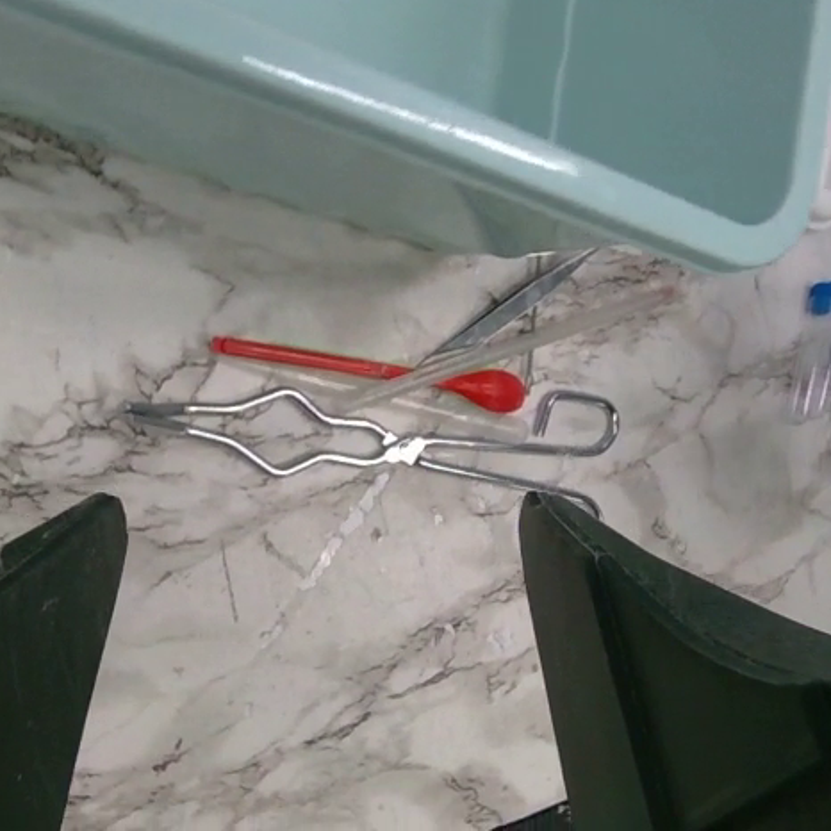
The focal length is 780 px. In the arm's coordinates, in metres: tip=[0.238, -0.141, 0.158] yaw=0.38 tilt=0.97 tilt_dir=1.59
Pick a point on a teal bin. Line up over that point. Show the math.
Teal bin: at (332, 68)
Going straight down, the gripper lands at: (154, 468)
Gap right in the image ≈ 0.002 m
Gap up in the image ≈ 0.086 m
Image right, in the arm's axes = (cos(yaw), sin(yaw)) = (cos(0.38), sin(0.38)) = (0.929, 0.371)
Image up, in the arm's axes = (-sin(yaw), cos(yaw)) = (-0.371, 0.929)
Move = gap right × image right + gap up × image up = 0.002 × (0.929, 0.371) + 0.086 × (-0.371, 0.929) = (-0.030, 0.081) m
New position = tip + move = (0.238, -0.141) + (-0.030, 0.081) = (0.208, -0.060) m
Distance to move = √((-0.030)² + 0.081²) = 0.086 m
Already lined up (within 0.02 m)? 0.086 ≥ 0.02, so no
